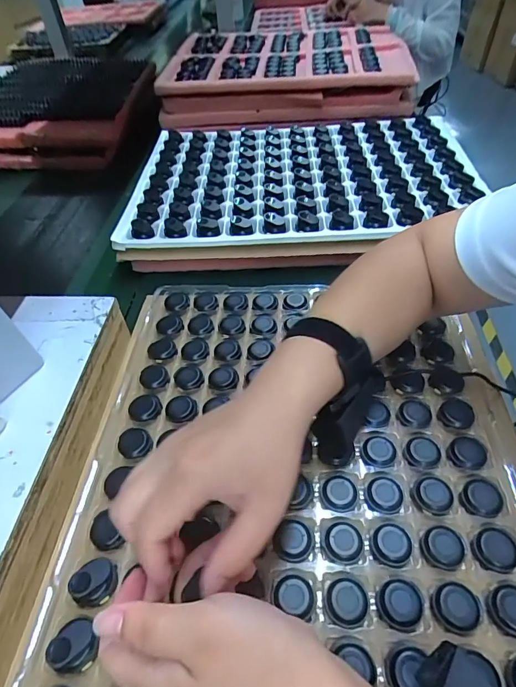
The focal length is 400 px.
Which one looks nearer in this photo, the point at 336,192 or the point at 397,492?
the point at 397,492

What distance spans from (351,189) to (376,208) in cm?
6.3

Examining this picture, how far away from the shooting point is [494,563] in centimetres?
28.5

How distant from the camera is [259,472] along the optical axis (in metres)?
0.231

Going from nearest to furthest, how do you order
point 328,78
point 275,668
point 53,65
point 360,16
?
point 275,668 < point 328,78 < point 53,65 < point 360,16

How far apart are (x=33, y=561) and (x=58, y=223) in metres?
0.554

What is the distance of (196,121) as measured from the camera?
787mm

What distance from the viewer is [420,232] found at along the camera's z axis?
1.158ft

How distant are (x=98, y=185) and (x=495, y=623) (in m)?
0.899

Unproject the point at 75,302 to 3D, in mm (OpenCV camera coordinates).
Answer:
(-192, -43, 423)

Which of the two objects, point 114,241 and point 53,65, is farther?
point 53,65

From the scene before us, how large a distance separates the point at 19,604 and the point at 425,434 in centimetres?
33.8

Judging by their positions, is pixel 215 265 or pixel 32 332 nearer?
pixel 32 332

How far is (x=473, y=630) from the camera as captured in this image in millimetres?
259

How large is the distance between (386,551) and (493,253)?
0.231 metres

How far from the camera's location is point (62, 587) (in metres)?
0.293

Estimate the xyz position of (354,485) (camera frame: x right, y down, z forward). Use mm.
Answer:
(79, 117, 329)

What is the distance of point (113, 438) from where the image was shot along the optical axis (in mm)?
370

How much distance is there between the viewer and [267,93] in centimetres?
74.4

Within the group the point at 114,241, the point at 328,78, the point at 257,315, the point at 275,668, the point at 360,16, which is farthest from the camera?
the point at 360,16

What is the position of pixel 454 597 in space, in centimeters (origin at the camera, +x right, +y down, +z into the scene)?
(13.3, 17.2, 27.2)

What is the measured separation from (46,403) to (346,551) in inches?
10.59

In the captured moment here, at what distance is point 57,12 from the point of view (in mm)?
1060
